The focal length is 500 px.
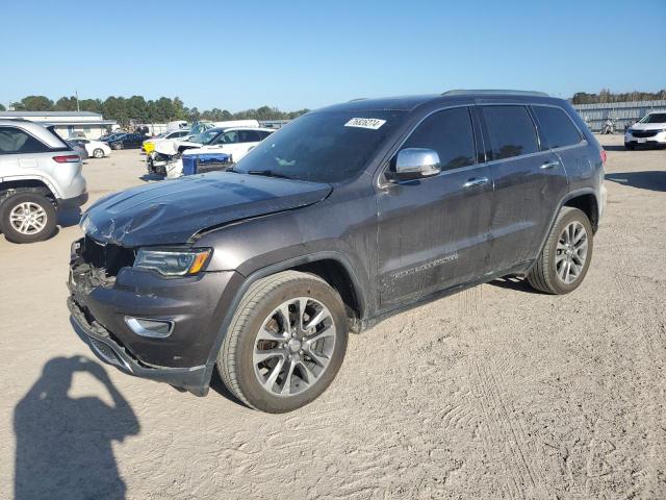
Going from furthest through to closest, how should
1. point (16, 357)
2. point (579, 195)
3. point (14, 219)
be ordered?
point (14, 219) > point (579, 195) > point (16, 357)

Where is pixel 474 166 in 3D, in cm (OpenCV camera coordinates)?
(106, -63, 379)

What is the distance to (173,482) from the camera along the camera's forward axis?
2.46 m

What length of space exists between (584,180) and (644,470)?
2.92 meters

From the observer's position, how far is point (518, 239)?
4137mm

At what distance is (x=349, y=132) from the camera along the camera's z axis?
12.0 ft

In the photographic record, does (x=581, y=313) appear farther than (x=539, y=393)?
Yes

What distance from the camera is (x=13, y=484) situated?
2441mm

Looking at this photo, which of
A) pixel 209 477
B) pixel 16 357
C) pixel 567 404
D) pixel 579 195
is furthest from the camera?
pixel 579 195

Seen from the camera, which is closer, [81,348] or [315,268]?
[315,268]

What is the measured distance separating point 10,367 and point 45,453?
126 centimetres

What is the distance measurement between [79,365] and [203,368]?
150 cm

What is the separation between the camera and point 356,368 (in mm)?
3527

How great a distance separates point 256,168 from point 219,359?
169 cm

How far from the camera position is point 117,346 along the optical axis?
2777 mm

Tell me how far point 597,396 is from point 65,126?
7716 centimetres

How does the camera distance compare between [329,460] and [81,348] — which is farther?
[81,348]

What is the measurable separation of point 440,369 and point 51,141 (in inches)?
281

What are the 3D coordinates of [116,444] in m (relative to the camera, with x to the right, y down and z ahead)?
(-1.19, 1.07, 2.76)

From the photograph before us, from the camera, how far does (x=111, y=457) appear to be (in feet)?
8.67

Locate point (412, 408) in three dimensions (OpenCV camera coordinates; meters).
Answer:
(0.48, 0.96, 3.02)

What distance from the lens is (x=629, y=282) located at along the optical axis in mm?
5070

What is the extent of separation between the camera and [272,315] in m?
2.84
